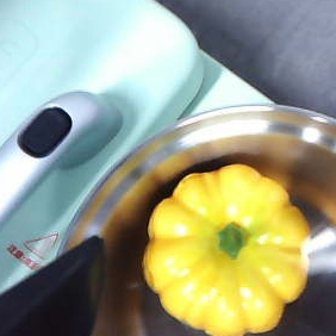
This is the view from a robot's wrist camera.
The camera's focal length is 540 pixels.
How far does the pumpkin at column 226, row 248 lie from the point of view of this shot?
Approximately 9.5 inches.
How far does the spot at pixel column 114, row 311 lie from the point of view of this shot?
Approximately 9.9 inches.
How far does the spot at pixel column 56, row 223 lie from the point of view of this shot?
Approximately 10.7 inches.
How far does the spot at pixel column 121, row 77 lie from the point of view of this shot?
Approximately 10.9 inches.
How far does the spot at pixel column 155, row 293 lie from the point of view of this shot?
Approximately 11.0 inches.
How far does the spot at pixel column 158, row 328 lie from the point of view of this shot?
Approximately 10.9 inches.
